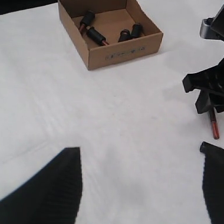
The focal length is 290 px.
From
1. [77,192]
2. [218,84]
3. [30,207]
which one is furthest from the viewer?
[218,84]

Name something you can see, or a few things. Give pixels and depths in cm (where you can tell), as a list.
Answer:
- cardboard box (119, 54): 51.9 cm
- sleeve (205, 146)

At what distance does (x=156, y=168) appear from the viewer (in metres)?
0.438

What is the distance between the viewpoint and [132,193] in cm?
41.5

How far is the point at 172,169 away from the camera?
0.439m

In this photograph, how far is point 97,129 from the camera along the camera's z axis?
0.465m

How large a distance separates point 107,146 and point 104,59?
0.521 ft

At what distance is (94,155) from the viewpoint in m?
0.441

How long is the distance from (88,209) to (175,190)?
0.410 feet

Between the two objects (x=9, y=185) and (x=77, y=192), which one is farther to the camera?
(x=9, y=185)

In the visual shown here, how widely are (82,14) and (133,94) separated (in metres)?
0.215

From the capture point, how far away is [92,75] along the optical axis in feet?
1.716

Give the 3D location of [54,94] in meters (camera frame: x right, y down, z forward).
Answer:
(-0.094, -0.029, 0.492)

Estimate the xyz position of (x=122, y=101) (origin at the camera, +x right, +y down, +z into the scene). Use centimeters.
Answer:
(1.9, -1.8, 49.8)

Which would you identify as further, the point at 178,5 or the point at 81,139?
the point at 178,5

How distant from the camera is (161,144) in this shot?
1.509ft

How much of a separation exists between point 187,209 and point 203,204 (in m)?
0.325

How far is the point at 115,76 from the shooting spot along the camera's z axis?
0.527 m
